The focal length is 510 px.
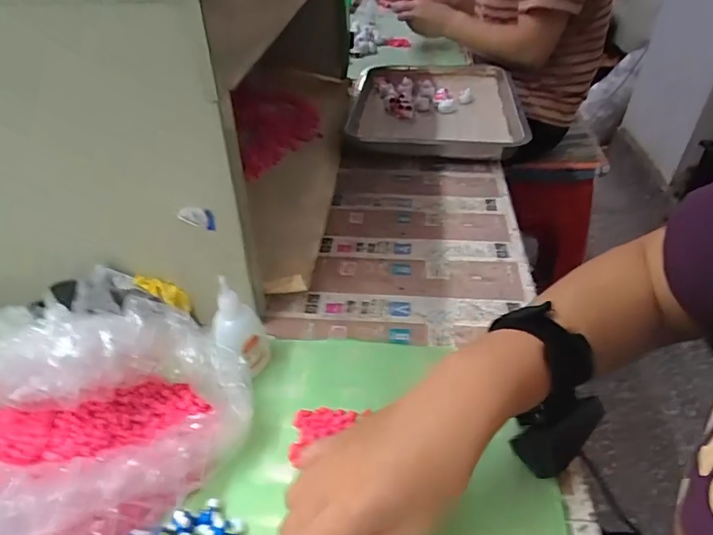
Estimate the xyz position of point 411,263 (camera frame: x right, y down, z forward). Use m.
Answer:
(0.057, -0.004, 0.521)

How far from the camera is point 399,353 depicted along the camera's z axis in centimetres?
42.8

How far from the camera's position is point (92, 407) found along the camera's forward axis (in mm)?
368

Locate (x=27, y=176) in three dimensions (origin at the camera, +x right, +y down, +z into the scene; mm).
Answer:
(-272, -75, 419)

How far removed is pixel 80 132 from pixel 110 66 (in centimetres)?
7.1

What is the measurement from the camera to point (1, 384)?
0.359 meters

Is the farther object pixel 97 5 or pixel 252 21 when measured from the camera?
pixel 252 21

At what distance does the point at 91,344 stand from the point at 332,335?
7.65 inches

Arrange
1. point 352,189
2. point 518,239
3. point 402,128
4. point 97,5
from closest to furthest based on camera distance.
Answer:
1. point 97,5
2. point 518,239
3. point 352,189
4. point 402,128

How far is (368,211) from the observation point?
590mm

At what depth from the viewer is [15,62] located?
353mm

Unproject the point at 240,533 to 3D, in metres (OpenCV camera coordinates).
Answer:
(-0.072, 0.166, 0.317)

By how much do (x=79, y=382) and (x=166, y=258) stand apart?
0.173 m

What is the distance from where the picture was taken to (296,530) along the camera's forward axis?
0.899ft

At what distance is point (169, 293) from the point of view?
17.18 inches

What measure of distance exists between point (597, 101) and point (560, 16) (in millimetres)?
934

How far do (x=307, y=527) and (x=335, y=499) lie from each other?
22 mm

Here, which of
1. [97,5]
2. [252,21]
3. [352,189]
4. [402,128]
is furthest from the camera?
[252,21]

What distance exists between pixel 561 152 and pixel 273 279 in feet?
2.356

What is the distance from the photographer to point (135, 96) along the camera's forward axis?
0.371 metres

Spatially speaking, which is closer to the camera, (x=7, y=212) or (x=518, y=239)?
(x=7, y=212)

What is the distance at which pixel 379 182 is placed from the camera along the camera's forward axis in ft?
2.070

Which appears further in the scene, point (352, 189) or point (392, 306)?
point (352, 189)
